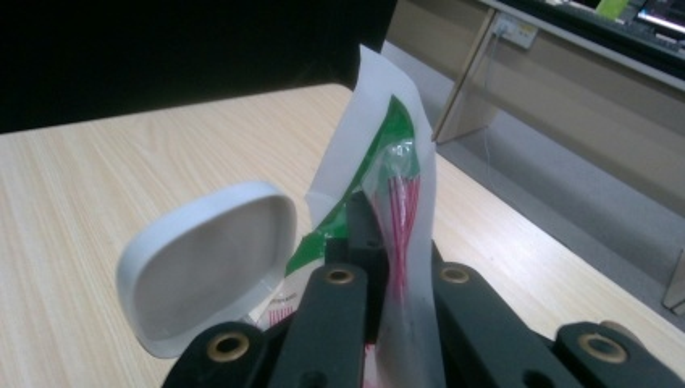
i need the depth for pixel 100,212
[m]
0.331 m
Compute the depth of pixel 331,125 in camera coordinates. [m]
0.538 m
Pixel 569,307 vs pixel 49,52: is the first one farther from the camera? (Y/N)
N
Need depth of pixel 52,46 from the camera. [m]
0.630 m
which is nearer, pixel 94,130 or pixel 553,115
pixel 94,130
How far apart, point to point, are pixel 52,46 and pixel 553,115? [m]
1.591 m
